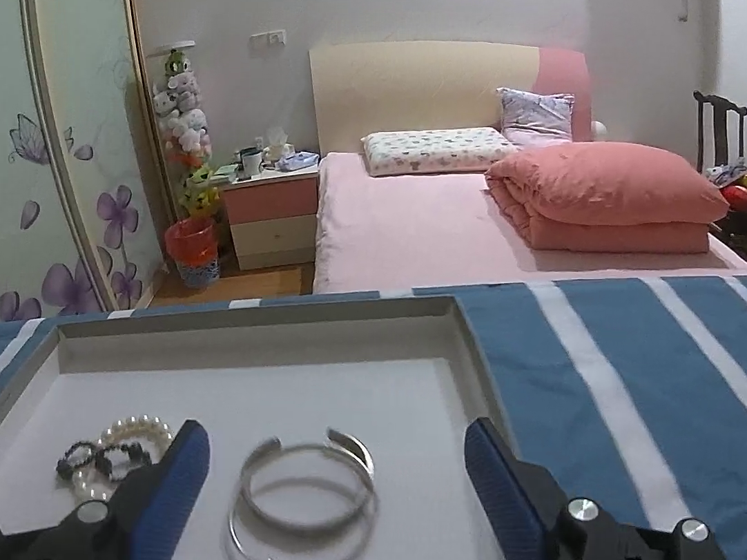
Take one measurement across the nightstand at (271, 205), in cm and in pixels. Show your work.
Physical size: about 45.8 cm
Opposite edges: (268, 169), (278, 265)
Apparent size = sqrt((278 - 268)^2 + (265 - 169)^2) = 97 px
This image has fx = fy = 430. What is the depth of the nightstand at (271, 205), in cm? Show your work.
Distance = focal length * physical size / apparent size = 430 * 45.8 / 97 = 203.0 cm
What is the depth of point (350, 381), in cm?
26.7
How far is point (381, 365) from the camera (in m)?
0.277
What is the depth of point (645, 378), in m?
0.233
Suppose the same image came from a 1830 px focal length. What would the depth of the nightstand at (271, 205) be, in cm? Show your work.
Distance = focal length * physical size / apparent size = 1830 * 45.8 / 97 = 864.1 cm
